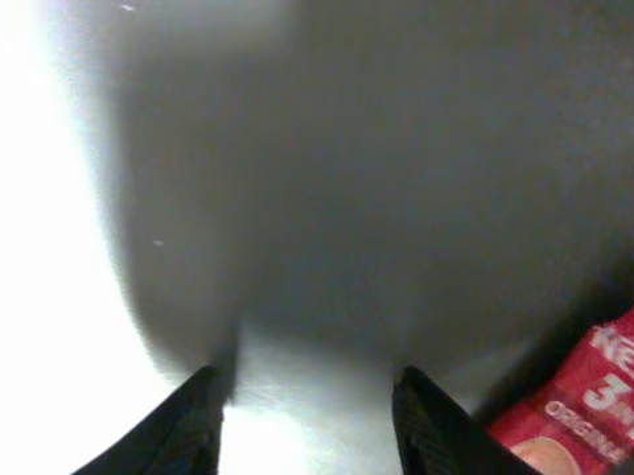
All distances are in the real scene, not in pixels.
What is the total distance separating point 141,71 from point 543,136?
0.075 metres

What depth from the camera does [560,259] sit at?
0.294ft

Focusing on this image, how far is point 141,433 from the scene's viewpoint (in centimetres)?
6.3

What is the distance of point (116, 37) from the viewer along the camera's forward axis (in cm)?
7.5

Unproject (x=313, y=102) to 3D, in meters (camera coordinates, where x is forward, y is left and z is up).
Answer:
(0.079, 0.001, 0.025)

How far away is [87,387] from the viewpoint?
0.311 ft

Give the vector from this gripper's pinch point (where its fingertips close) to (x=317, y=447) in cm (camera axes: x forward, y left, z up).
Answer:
(0.8, -0.4, -1.7)

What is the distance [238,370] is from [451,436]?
0.049 metres

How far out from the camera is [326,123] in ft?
0.263

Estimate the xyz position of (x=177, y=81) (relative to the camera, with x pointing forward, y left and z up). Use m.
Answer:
(0.077, 0.025, 0.029)

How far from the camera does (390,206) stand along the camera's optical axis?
0.279ft

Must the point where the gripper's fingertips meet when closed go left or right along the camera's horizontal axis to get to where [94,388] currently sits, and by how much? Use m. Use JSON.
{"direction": "left", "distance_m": 0.047}

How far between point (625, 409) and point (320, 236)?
0.241 ft

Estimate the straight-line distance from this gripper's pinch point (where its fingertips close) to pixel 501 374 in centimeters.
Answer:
4.6

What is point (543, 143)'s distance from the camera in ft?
0.269

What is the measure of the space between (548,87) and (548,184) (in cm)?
1.8

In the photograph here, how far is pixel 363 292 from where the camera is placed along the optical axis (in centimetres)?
9.0

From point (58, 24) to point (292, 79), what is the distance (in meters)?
0.042

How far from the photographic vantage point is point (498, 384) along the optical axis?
9.9cm

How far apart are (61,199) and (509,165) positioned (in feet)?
0.285

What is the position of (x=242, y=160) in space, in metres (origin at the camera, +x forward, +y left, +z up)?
(0.081, 0.014, 0.015)
